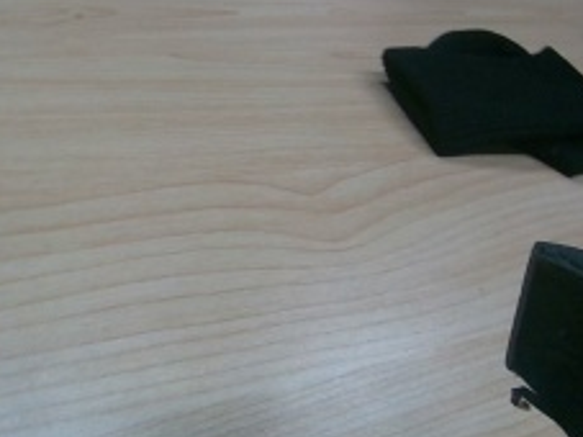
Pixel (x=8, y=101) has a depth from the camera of 0.211 m.
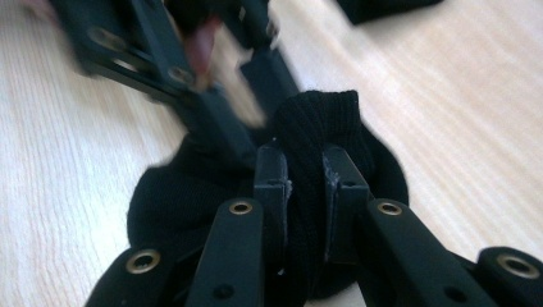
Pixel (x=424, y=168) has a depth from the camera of 0.145 m.
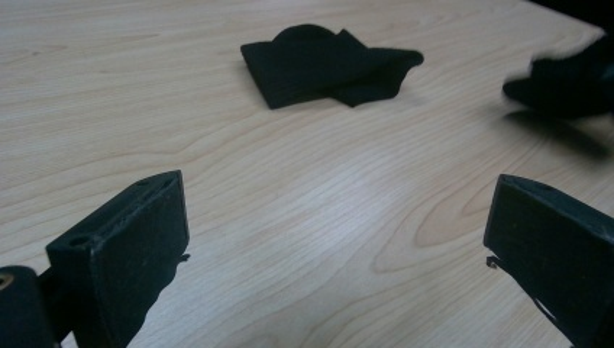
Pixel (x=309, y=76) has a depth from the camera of 0.235 m.
